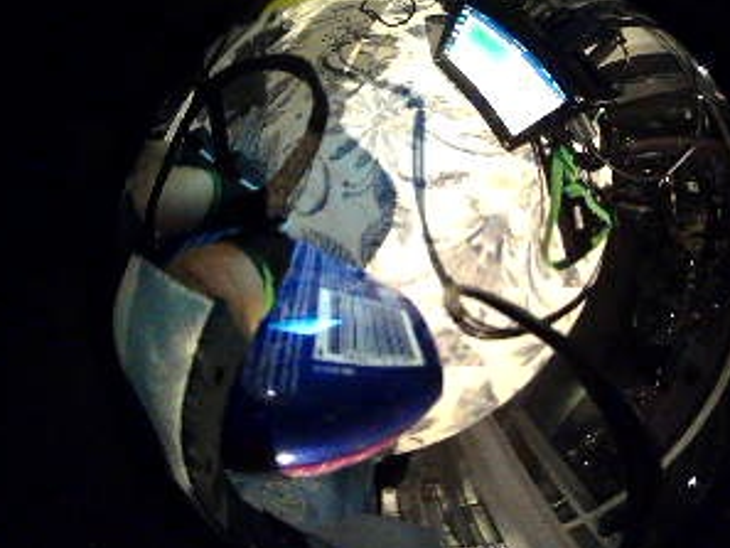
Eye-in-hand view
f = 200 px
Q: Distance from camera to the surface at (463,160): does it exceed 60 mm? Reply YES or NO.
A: YES
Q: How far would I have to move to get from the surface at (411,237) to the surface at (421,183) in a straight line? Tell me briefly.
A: They're about 45 mm apart.
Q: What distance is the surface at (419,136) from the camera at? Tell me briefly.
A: Roughly 137 mm from the viewpoint.
